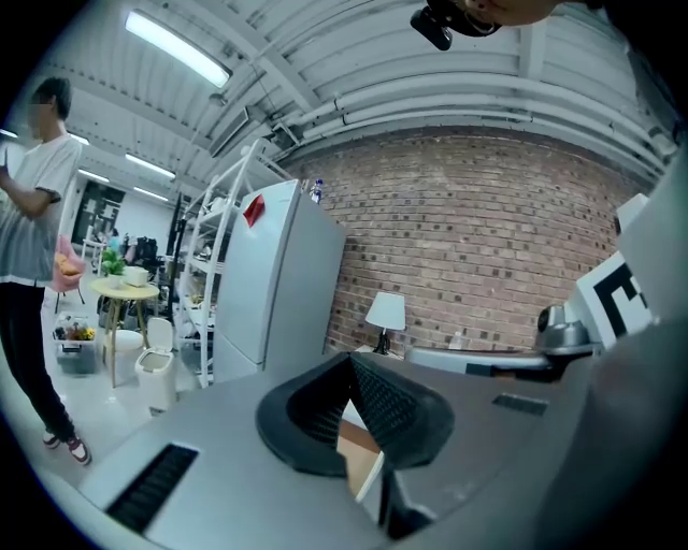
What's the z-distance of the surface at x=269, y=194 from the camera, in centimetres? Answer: around 73.7 centimetres
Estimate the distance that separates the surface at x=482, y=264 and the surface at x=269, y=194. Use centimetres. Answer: around 119.8 centimetres
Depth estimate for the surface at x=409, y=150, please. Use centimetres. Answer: around 106.5 centimetres
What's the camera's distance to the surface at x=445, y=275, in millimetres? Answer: around 845 millimetres
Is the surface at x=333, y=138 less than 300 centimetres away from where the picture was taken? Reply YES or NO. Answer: YES
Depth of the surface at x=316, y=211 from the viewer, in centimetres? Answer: around 81.9 centimetres
